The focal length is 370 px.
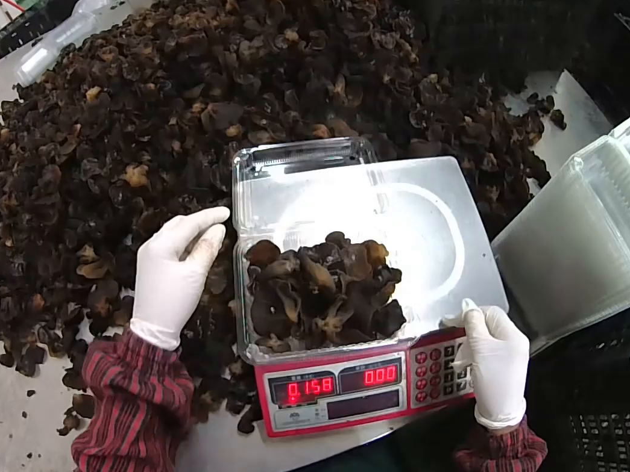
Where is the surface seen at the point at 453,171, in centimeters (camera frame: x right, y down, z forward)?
(18.7, -8.7, 46.9)

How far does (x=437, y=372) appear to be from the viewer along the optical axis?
0.402 metres

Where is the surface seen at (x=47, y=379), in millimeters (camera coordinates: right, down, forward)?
(-403, 219, 424)

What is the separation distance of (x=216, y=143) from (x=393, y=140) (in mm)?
265

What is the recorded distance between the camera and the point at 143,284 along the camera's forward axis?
11.49 inches

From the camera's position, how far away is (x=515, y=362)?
0.287m

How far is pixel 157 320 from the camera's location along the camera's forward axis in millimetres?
278

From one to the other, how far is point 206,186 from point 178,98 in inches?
6.05

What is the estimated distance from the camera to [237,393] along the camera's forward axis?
1.387ft

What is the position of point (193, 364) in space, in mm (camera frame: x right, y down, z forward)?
(-152, 164, 432)

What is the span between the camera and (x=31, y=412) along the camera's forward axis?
1.304 feet

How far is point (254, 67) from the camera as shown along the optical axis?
1.662 feet

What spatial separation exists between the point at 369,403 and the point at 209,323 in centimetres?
22.3

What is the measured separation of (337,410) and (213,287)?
0.222 metres

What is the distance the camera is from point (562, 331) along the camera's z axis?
39.7 centimetres

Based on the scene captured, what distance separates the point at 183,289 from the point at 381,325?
19.5 cm

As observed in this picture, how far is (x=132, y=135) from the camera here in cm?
53.3
